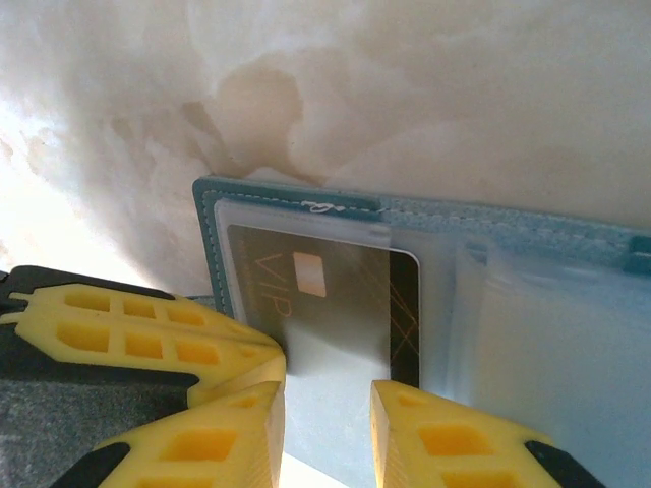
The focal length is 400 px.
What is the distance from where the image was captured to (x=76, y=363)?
0.072 metres

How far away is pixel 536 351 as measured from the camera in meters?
0.078

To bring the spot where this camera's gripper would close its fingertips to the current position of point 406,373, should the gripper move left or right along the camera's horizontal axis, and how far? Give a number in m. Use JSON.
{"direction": "right", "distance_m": 0.018}

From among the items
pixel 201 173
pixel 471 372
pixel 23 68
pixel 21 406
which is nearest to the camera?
pixel 21 406

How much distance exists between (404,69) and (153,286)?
127mm

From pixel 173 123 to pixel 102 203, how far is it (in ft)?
0.201

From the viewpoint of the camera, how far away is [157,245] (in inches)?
5.60

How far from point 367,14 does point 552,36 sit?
0.031 metres

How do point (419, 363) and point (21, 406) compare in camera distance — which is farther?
point (419, 363)

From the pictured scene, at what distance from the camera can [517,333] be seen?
79mm

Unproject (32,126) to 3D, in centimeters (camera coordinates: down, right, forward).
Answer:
(-4.8, -11.6, 15.7)

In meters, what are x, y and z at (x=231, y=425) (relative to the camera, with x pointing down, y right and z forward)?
(0.031, -0.017, 0.070)

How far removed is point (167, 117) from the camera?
0.112m

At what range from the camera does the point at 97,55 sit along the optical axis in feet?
0.385

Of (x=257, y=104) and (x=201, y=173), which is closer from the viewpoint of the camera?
(x=257, y=104)

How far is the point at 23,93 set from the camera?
15.0 cm

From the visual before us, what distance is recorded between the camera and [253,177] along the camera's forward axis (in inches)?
4.06

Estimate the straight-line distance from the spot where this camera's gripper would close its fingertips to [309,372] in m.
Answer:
0.020

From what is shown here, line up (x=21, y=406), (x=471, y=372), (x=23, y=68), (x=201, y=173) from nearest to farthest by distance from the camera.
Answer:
(x=21, y=406), (x=471, y=372), (x=201, y=173), (x=23, y=68)

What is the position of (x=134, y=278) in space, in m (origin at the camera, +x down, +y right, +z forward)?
(0.012, -0.078, 0.162)

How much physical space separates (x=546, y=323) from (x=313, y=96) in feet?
0.213

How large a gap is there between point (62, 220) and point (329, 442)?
150 millimetres

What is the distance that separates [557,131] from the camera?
63mm

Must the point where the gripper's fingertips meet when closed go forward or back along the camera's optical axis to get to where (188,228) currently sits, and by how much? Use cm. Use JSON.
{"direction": "forward", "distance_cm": 3.4}

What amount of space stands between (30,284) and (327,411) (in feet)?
0.272

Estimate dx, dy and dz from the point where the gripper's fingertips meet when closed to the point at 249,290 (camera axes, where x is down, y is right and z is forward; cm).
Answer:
(-2.3, -2.2, 2.1)

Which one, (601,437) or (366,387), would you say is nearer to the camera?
(601,437)
